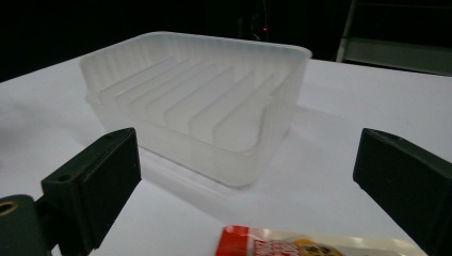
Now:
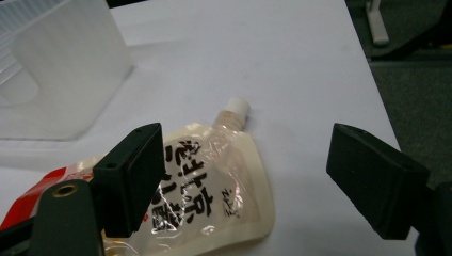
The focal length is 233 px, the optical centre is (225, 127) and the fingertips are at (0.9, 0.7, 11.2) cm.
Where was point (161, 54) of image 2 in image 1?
[319, 126]
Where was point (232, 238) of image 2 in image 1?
out of view
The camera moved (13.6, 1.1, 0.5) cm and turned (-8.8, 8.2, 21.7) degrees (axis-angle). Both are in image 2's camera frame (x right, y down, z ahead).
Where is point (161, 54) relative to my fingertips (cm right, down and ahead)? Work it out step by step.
In image 1: (319, 126)
Lens distortion: small
With the camera's turn undone = (319, 126) rotated by (8.8, -8.2, -21.7) degrees = (271, 63)
Disparity in x = 271 - 161 = 110 px
Pixels from centre = 271 - 225 = 46 px
Depth = (focal length * move right - pixels from centre * move ahead) / disparity = (233 * 13.6 - 46 * 0.5) / 110 = (3168.8 - 23) / 110 = 3145.8 / 110 = 28.6 cm
Right of the camera = (x - centre x) * depth / focal length = (161 - 225) * 28.6 / 233 = -7.9 cm
Down from the camera = (y - centre y) * depth / focal length = (54 - 127) * 28.6 / 233 = -9.0 cm
Offset = (right, down, depth) - fingertips = (-7.9, -9.0, 28.6) - (0.9, 0.7, 11.2) = (-8.8, -9.7, 17.4) cm
Between the fingers? no
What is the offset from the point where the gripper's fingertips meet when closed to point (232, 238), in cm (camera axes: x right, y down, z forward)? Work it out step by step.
In image 1: out of view, so can't triangulate
Depth ~ 12.1 cm
Right of the camera = (x - centre x) * depth / focal length = (232 - 225) * 12.1 / 233 = 0.4 cm
Down from the camera = (y - centre y) * depth / focal length = (238 - 127) * 12.1 / 233 = 5.8 cm
Offset = (right, down, depth) - fingertips = (0.4, 5.8, 12.1) - (0.9, 0.7, 11.2) = (-0.5, 5.1, 0.9) cm
Between the fingers? no
